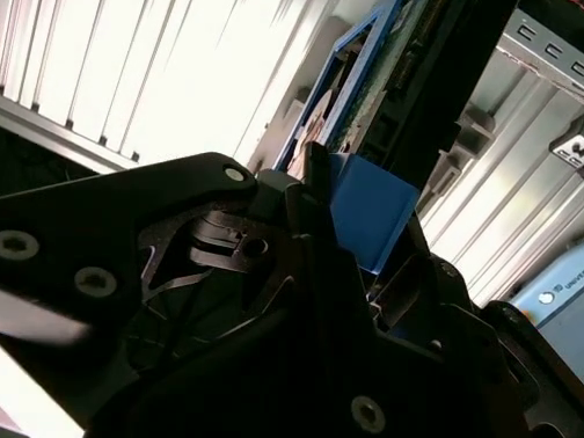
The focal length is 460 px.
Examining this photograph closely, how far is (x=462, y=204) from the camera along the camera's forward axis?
529 mm

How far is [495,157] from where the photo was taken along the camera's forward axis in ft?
1.634

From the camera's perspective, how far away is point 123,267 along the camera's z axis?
0.244 feet

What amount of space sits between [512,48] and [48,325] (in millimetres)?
367

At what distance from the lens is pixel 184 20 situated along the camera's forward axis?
46.2cm

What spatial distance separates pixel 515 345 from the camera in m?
0.110

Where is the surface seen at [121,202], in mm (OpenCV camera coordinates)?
(-32, -3, 87)

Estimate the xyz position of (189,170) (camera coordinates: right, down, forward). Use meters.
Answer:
(-0.023, -0.011, 0.103)

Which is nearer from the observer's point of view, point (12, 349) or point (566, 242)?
point (12, 349)

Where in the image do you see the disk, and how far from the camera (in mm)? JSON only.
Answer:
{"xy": [437, 53], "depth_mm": 128}

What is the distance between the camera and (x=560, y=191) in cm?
51.0

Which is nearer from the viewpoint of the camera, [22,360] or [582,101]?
[22,360]

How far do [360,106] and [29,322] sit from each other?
0.115m

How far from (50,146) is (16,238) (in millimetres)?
535

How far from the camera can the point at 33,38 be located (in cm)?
48.6

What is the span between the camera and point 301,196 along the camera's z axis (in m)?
0.115

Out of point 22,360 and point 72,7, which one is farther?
point 72,7

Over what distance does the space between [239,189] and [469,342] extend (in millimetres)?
60
